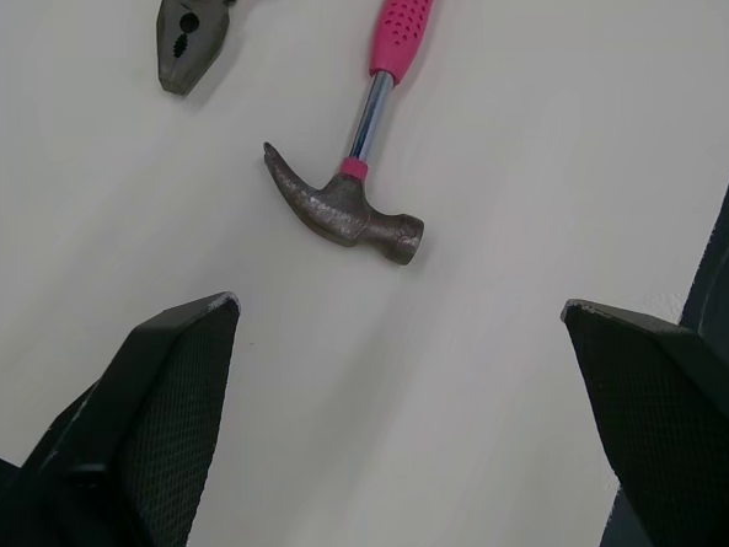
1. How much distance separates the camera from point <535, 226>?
21.9 centimetres
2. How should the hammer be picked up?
Firmly, minding the heavy head.
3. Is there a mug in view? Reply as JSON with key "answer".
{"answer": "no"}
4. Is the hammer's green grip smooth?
The grip is pink, with dimples.
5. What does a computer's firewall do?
It filters network traffic to block unwanted connections.
